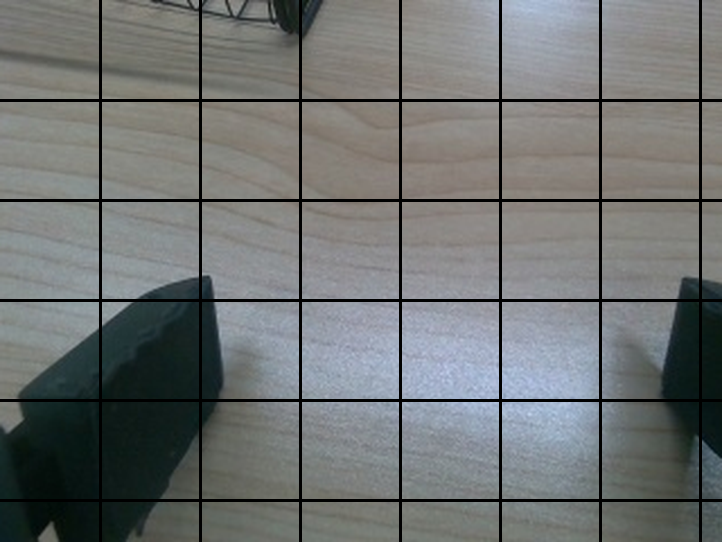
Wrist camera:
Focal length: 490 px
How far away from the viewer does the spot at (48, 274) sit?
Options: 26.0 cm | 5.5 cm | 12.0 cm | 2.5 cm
12.0 cm
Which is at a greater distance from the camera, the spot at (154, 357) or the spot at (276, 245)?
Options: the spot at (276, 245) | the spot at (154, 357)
the spot at (276, 245)
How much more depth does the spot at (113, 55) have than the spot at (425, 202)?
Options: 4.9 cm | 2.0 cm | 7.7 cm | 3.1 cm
3.1 cm
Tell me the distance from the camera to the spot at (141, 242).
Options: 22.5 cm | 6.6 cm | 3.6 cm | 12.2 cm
12.2 cm
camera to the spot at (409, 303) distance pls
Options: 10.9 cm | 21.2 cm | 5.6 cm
10.9 cm
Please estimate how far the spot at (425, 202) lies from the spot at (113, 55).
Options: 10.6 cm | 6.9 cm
10.6 cm
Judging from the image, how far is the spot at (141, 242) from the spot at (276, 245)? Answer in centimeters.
3.3 cm
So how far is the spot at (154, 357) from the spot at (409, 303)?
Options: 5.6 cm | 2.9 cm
5.6 cm
